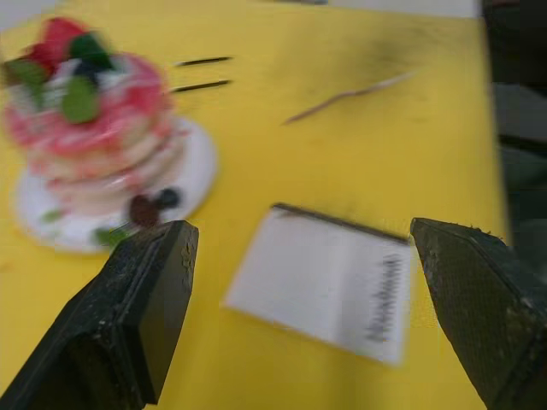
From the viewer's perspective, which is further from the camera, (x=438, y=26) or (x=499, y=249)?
(x=438, y=26)

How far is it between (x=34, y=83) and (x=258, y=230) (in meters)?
0.128

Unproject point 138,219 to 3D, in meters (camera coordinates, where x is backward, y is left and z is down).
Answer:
(-0.178, 0.069, 0.010)

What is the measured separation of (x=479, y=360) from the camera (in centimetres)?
6.8

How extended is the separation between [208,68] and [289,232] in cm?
20.5

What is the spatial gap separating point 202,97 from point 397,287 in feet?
0.709

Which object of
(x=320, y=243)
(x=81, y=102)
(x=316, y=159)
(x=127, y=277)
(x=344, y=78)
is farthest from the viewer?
(x=344, y=78)

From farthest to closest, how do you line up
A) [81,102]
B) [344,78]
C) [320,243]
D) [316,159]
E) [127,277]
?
1. [344,78]
2. [316,159]
3. [320,243]
4. [81,102]
5. [127,277]

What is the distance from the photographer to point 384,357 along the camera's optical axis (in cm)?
14.8

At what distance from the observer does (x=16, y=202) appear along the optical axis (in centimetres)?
21.5

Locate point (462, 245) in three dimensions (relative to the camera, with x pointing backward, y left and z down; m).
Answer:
(-0.075, -0.044, 0.010)

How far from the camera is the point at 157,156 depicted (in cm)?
18.4

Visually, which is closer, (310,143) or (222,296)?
(222,296)

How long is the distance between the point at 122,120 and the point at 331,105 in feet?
0.568

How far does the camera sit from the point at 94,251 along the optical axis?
0.579 feet

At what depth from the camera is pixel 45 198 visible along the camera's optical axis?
18.5 cm

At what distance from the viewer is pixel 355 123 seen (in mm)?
263

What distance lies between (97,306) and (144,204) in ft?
0.423

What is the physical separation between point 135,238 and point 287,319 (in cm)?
10.2

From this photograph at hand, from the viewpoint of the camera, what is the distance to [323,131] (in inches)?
10.15

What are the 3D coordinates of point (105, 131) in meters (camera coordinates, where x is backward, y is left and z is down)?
(-0.157, 0.076, -0.032)

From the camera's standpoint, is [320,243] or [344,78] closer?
[320,243]

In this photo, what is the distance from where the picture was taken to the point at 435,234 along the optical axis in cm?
8.9
